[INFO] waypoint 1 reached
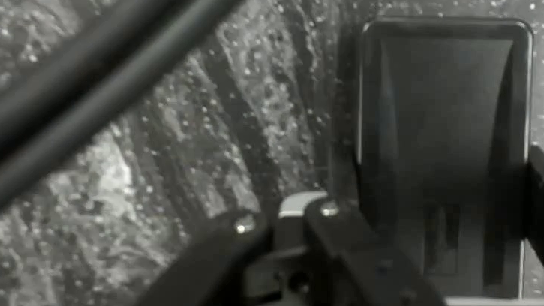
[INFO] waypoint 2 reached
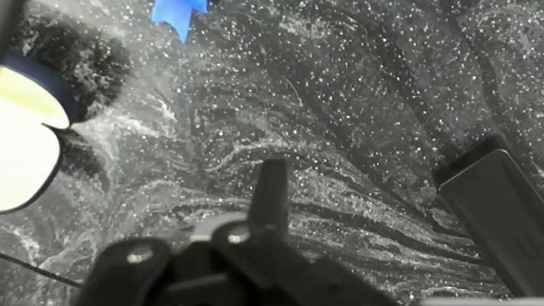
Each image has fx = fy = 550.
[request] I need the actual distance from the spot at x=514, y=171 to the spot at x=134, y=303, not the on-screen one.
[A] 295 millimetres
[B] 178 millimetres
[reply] [A] 295 millimetres
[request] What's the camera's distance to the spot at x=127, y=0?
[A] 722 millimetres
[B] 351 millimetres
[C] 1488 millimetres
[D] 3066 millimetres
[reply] [B] 351 millimetres
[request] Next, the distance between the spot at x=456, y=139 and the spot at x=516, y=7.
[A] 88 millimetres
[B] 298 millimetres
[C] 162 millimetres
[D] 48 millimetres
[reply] [A] 88 millimetres
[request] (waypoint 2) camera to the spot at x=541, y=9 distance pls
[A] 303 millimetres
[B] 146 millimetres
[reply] [A] 303 millimetres
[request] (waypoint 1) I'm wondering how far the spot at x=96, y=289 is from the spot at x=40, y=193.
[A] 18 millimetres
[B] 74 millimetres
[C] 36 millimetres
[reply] [C] 36 millimetres
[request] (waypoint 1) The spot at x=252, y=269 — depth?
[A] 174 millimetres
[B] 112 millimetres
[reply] [B] 112 millimetres
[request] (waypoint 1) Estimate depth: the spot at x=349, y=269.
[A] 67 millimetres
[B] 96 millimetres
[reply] [B] 96 millimetres
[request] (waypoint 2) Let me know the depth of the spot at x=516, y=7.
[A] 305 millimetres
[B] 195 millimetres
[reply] [A] 305 millimetres
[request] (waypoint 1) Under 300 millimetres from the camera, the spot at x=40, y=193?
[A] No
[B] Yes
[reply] [B] Yes
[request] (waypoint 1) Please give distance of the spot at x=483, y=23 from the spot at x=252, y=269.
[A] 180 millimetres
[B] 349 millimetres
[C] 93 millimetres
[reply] [C] 93 millimetres
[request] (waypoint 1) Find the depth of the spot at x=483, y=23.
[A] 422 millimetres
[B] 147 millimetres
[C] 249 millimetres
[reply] [B] 147 millimetres
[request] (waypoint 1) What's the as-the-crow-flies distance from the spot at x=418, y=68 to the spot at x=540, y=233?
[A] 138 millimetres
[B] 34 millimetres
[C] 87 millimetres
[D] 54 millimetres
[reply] [D] 54 millimetres
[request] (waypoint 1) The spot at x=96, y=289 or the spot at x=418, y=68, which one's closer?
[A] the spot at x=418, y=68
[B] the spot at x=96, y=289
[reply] [A] the spot at x=418, y=68
